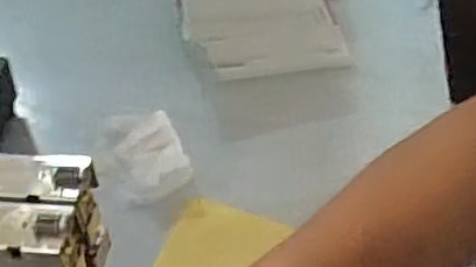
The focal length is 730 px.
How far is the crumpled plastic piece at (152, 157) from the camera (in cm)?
49.5
